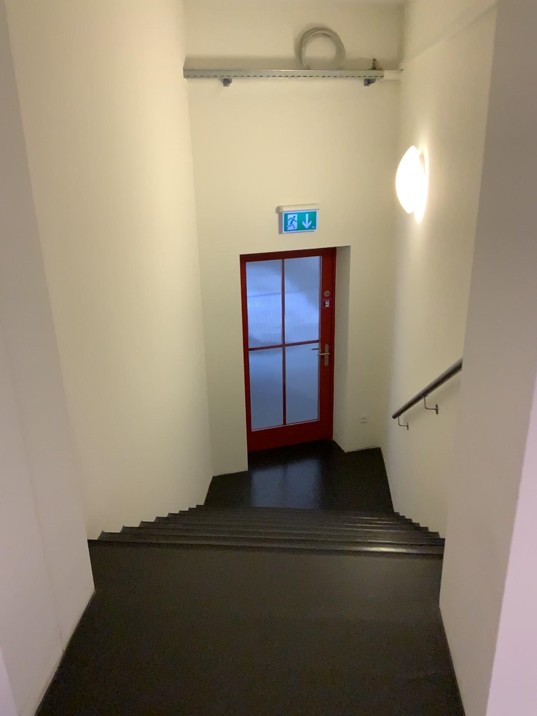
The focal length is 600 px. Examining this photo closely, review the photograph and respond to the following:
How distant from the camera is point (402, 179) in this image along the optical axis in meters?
4.00

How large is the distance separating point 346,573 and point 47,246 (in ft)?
5.37

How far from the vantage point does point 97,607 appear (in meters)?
2.09

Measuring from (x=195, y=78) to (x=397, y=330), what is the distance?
246 centimetres

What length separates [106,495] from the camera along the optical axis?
2781 mm

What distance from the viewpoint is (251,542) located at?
8.28 feet

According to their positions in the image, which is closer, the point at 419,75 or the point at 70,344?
the point at 70,344

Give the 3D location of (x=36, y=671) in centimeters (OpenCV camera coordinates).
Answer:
(-67, 94, 174)

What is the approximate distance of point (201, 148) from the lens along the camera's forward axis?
465 centimetres

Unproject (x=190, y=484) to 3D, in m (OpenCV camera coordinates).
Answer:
(-0.59, 1.02, 4.53)

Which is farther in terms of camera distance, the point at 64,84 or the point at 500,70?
the point at 64,84

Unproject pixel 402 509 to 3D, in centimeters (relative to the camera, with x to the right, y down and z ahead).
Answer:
(100, 117, 439)

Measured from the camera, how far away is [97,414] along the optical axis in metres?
2.73

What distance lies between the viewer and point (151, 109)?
346 cm

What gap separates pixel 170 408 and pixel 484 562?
105 inches

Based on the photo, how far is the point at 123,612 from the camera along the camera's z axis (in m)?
2.06

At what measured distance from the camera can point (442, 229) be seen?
123 inches

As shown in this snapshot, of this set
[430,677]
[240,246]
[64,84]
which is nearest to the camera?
[430,677]

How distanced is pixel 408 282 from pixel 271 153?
5.15 ft

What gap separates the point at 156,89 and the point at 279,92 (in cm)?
145

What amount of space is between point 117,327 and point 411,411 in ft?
6.75

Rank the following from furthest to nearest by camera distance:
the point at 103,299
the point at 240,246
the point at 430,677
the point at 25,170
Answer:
the point at 240,246
the point at 103,299
the point at 430,677
the point at 25,170

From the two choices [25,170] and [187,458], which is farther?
[187,458]
